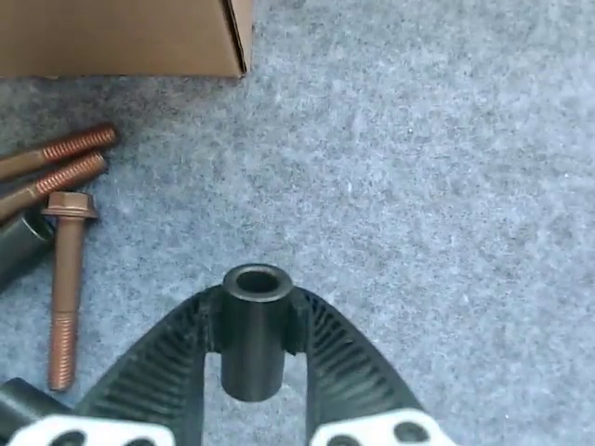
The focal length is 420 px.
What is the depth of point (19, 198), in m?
0.164
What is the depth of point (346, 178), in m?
0.174
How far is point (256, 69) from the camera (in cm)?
17.7
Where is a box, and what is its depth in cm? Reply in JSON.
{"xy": [50, 37], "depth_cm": 14.5}
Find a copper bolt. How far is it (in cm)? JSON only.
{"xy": [72, 208], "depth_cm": 16.3}
